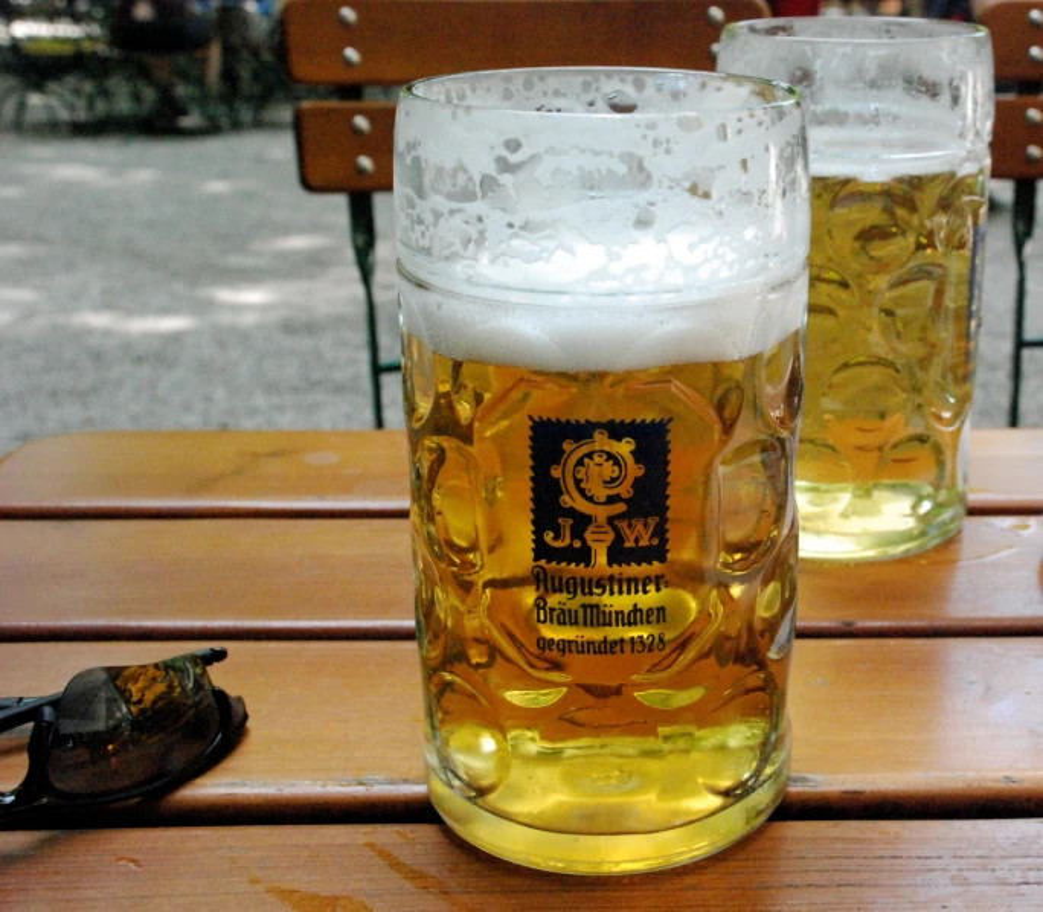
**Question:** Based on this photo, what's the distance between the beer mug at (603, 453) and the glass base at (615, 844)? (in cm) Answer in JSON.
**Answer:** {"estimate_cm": 11.0}

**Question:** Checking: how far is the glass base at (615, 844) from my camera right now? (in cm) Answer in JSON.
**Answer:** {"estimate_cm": 52.9}

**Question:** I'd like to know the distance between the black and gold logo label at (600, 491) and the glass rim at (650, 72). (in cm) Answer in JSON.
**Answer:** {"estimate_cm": 12.4}

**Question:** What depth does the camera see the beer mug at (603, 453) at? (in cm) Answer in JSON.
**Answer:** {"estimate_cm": 49.0}

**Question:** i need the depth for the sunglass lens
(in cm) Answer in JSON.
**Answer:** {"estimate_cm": 58.5}

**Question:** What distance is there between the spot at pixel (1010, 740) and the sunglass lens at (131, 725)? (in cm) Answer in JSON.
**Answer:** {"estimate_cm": 25.9}

